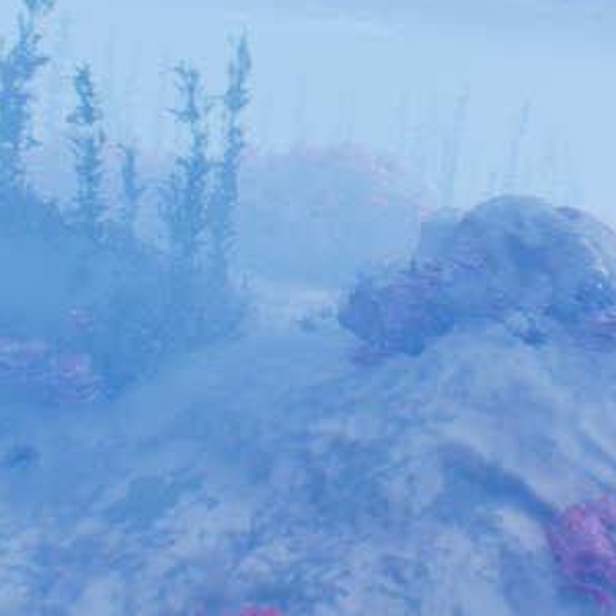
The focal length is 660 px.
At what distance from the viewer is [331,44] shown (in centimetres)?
7249

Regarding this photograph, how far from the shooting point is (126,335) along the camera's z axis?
55.2 feet

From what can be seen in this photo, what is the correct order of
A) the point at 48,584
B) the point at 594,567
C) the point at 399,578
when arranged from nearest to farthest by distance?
the point at 594,567 → the point at 399,578 → the point at 48,584

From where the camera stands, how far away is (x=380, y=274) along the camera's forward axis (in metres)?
14.7

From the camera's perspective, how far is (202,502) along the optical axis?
11.9m

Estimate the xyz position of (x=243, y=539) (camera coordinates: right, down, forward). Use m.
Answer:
(-0.84, 3.38, 10.94)

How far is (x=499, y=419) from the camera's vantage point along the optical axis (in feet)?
36.4

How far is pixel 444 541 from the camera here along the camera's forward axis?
31.6ft

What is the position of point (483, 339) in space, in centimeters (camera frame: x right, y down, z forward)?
(351, 59, 1278)

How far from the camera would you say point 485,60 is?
209ft

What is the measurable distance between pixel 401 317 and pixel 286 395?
2.77 m

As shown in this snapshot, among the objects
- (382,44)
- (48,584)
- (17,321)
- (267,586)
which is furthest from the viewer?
(382,44)

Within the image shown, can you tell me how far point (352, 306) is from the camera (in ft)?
52.5

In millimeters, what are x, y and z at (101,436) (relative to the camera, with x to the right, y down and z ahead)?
(-3730, 2276, 13867)

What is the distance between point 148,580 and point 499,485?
529 cm

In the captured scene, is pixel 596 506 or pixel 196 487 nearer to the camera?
pixel 596 506

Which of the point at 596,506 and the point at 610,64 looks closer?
the point at 596,506

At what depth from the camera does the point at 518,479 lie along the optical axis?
10443 mm

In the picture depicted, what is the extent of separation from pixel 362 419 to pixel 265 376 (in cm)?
354

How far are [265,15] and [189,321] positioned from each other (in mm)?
44622

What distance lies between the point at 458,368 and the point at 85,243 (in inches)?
410

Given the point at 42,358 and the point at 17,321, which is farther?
the point at 17,321

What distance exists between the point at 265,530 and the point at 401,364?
12.6 ft
